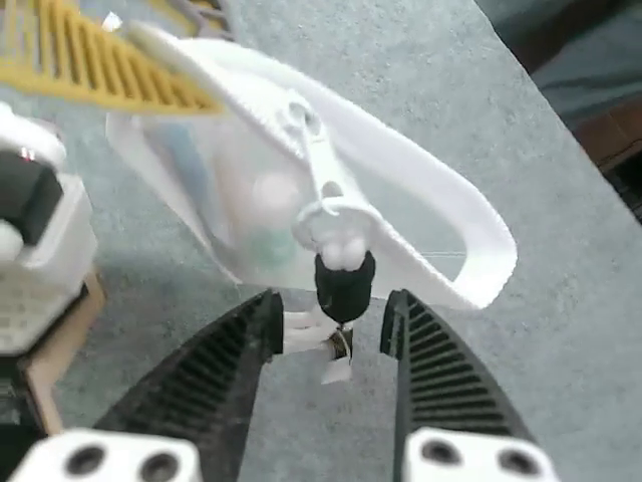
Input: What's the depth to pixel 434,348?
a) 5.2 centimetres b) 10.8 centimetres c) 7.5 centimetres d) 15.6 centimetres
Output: b
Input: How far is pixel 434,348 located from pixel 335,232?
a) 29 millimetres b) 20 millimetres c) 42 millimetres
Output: c
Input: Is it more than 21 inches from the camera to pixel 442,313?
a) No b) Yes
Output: a
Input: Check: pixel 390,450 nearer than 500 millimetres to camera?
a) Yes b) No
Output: a
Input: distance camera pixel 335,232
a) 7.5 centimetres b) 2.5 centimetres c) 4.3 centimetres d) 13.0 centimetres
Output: d
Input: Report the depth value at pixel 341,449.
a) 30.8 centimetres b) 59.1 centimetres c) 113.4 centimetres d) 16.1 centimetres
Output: a
